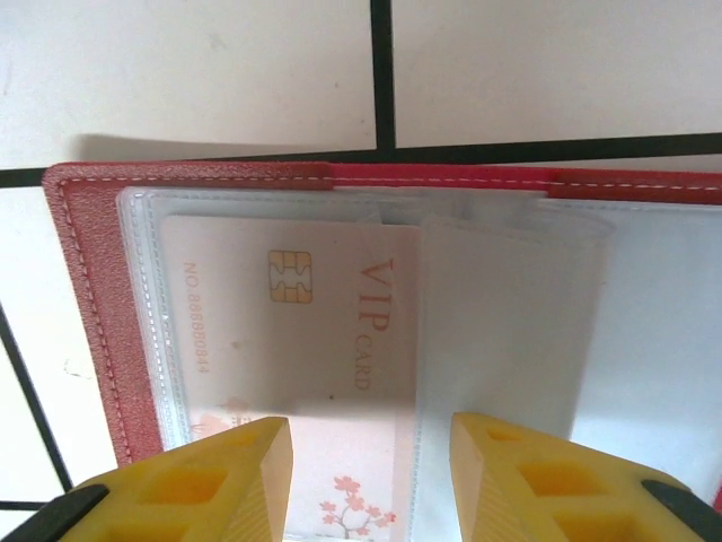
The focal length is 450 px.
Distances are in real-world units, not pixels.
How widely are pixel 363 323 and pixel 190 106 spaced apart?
0.056 meters

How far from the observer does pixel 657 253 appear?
0.088 m

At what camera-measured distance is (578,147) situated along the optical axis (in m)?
0.086

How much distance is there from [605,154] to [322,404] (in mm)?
79

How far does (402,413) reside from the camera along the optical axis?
0.101m

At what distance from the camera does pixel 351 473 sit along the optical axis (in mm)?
109

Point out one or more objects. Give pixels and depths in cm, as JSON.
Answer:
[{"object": "pale credit card", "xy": [305, 339], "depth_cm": 9.6}]

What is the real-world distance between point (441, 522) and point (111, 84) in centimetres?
12.6

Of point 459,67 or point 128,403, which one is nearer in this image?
point 459,67

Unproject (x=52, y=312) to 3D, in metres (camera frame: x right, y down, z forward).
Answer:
(-0.077, 0.009, 0.110)

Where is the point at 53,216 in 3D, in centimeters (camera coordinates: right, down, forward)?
(-6.6, -1.3, 9.5)

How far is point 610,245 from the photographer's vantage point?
87 mm

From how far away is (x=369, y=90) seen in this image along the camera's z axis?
0.279ft

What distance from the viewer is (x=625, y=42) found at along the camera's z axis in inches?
3.09

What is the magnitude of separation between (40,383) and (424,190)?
0.114 metres

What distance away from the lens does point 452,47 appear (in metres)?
0.081
